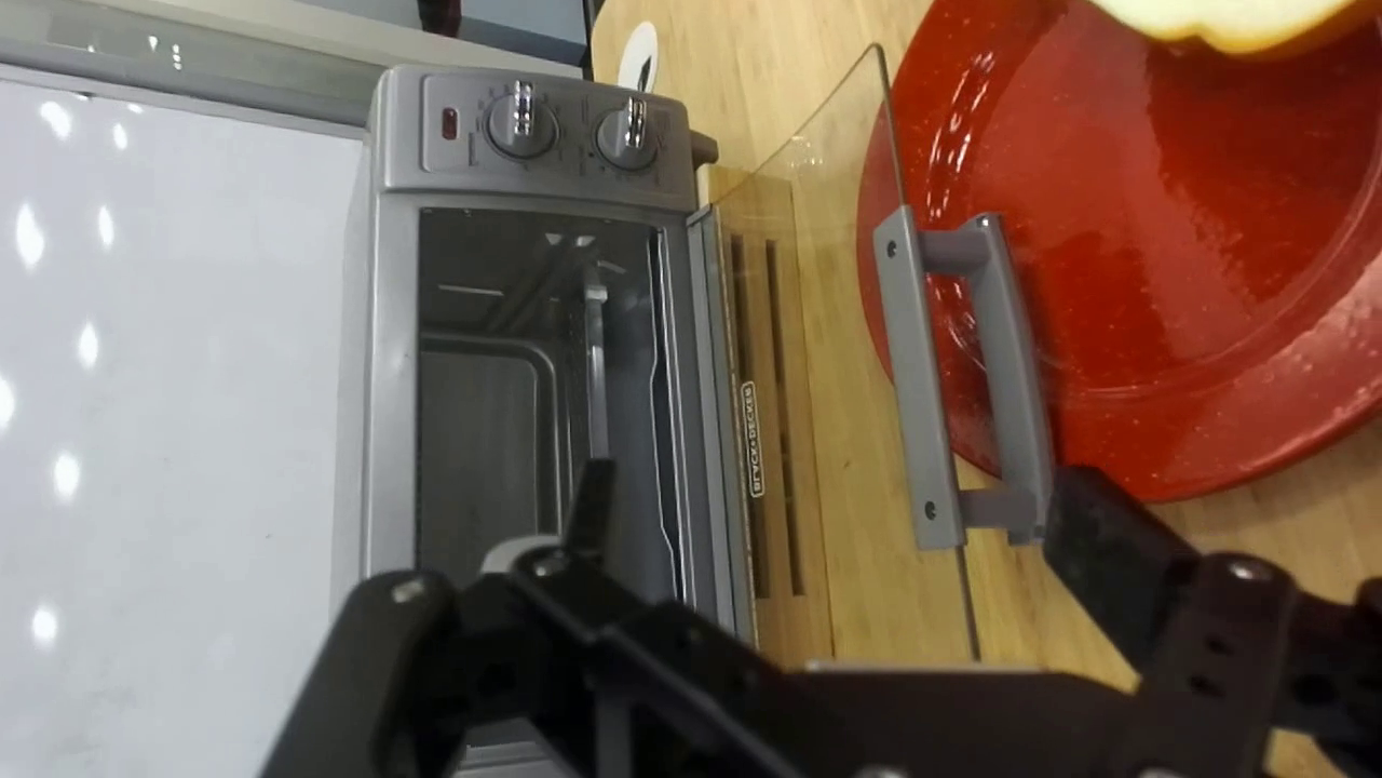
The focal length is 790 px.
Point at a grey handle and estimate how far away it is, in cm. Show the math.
Pixel: (962, 252)
Opposite edges: (946, 231), (988, 526)
Apparent size = sqrt((988 - 946)**2 + (526 - 231)**2) = 298 px
True size ~ 11.7 cm
Distance from the camera = focal length * true size / apparent size = 790 * 11.7 / 298 = 31.0 cm
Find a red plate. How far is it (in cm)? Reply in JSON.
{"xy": [1173, 165], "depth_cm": 28.9}
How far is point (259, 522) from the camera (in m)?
0.765
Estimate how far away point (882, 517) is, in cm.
41.6
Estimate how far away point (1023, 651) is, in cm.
33.3
